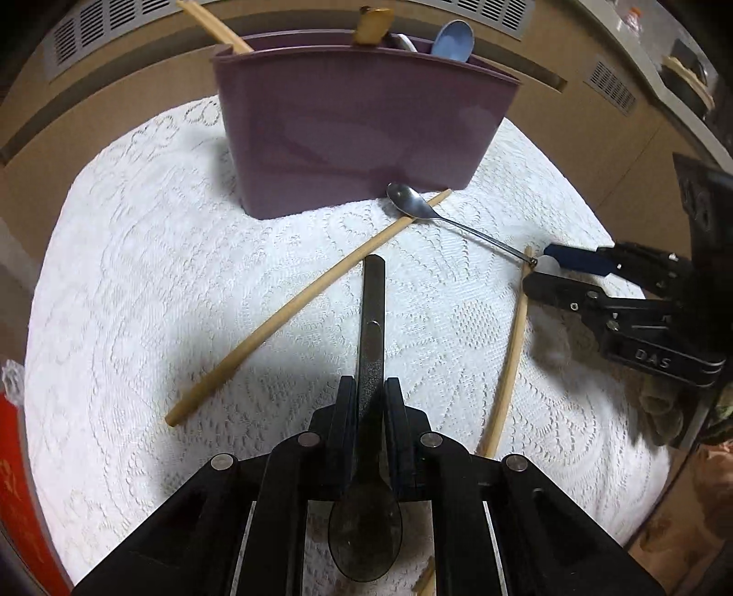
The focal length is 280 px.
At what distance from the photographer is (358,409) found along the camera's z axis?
11.6 cm

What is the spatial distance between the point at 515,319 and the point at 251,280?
0.158 metres

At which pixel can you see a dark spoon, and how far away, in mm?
(371,321), 139 mm

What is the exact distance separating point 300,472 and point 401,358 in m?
0.082

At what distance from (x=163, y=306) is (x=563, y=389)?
0.245 m

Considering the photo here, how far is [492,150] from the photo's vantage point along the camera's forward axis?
0.255 metres

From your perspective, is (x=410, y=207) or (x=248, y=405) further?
(x=410, y=207)

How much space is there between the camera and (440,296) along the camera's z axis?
0.515 feet

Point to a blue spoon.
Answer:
(453, 41)

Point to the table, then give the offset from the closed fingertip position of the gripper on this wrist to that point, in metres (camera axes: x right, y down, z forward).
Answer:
(137,256), offset (-0.151, -0.070, 0.006)

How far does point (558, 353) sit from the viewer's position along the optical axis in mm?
155

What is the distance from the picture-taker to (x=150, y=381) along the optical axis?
10.9cm

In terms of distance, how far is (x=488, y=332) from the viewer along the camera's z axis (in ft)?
0.499

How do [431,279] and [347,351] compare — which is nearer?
[347,351]

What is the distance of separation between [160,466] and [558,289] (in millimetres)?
232

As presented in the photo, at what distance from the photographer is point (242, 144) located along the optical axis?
0.368 feet

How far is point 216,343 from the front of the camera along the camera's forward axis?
125 mm

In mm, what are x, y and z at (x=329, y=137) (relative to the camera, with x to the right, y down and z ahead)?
(-20, -90, 126)

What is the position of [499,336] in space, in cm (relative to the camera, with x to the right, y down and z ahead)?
(7.7, 1.5, 15.2)

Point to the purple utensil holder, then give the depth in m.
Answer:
[358,133], 0.130 m

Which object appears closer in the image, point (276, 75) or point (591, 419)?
point (276, 75)
